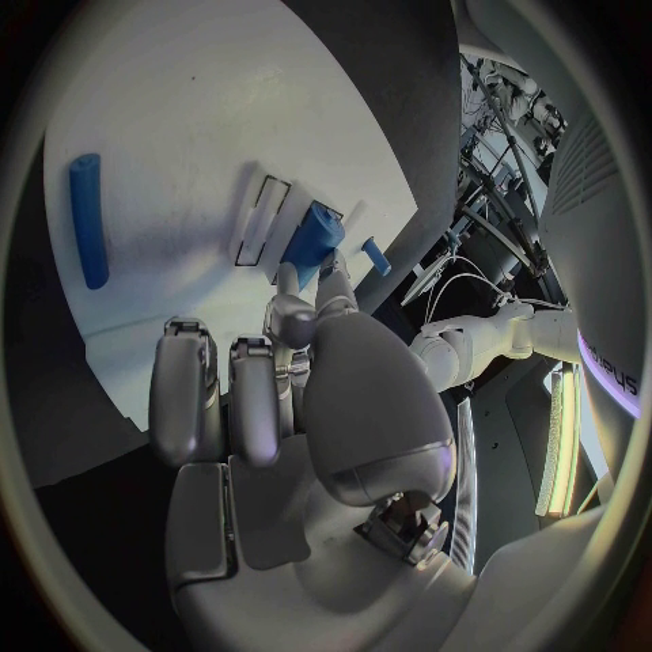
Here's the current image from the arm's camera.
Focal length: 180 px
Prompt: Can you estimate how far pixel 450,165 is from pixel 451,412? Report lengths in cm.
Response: Approx. 298.1 cm

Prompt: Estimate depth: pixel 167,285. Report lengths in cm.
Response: Approx. 9.7 cm

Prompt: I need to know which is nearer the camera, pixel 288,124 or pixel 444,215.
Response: Pixel 288,124

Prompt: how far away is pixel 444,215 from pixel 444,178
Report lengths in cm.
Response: Approx. 20.1 cm

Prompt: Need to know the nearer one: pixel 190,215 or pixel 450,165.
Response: Pixel 190,215

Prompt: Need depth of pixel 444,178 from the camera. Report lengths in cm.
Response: Approx. 24.2 cm

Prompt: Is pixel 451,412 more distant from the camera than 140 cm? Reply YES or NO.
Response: YES

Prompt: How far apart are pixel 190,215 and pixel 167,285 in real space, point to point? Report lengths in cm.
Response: Approx. 4.6 cm

